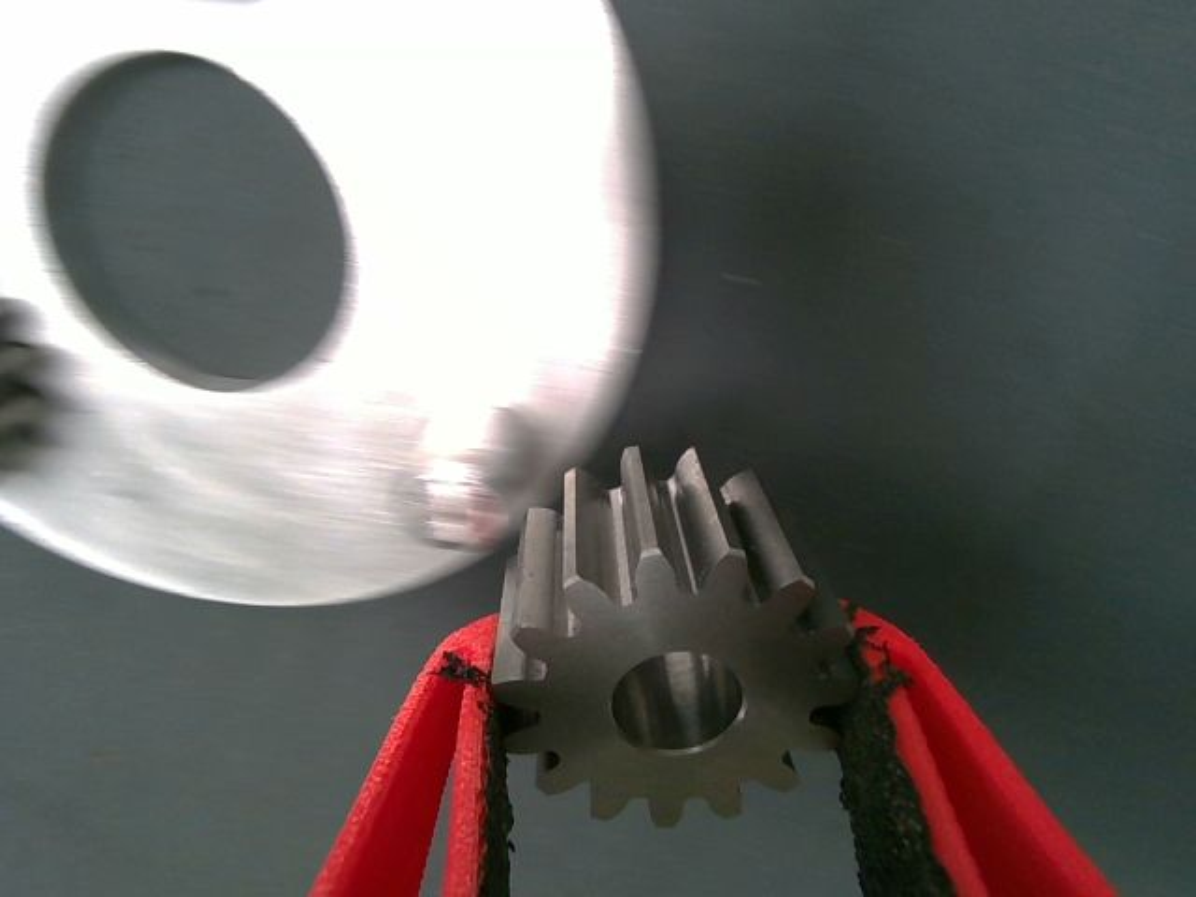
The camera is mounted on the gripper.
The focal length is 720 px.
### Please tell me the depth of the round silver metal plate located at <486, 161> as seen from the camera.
4.2 inches or so.

